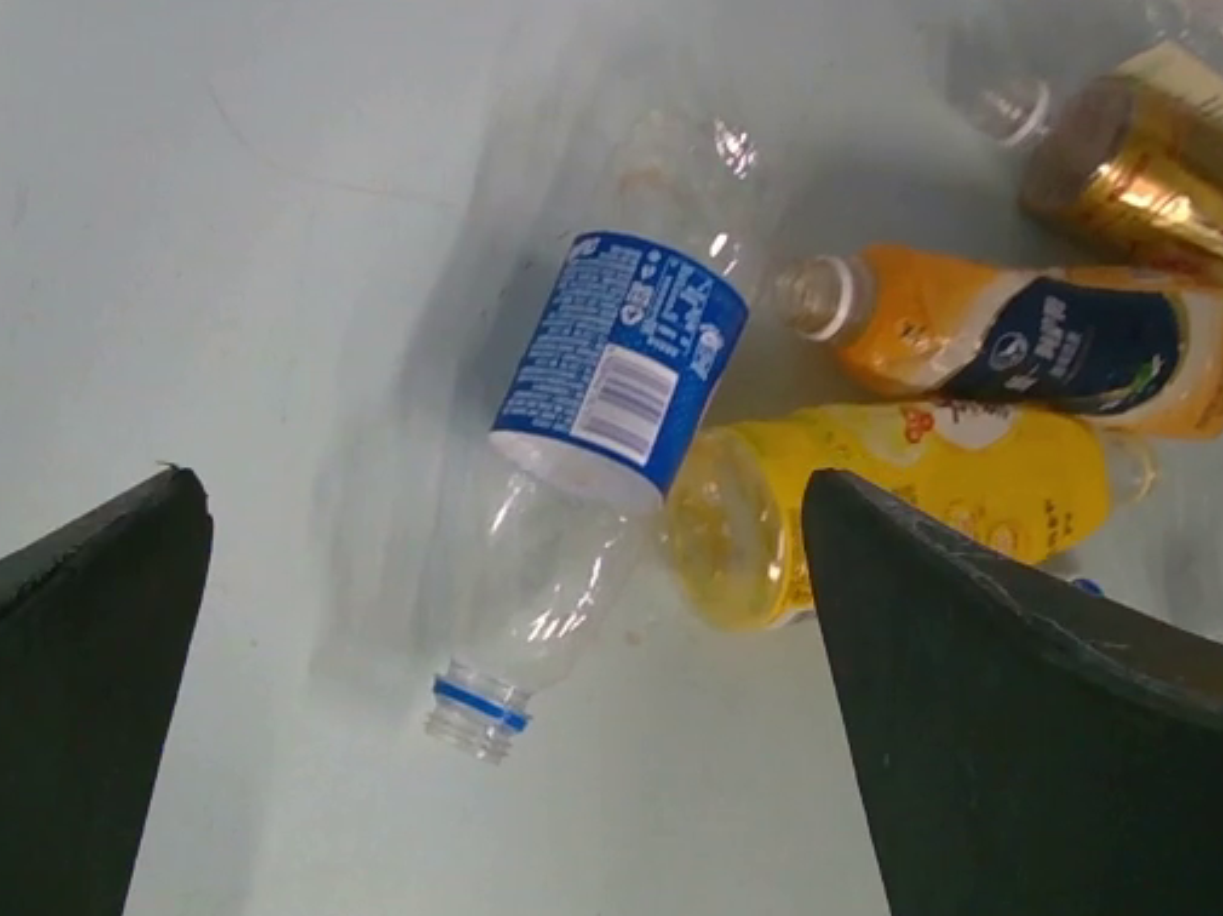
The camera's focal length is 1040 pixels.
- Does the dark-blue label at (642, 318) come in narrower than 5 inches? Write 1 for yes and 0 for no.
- 1
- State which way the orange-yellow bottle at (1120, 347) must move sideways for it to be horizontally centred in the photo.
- left
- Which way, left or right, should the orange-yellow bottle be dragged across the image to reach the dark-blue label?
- left
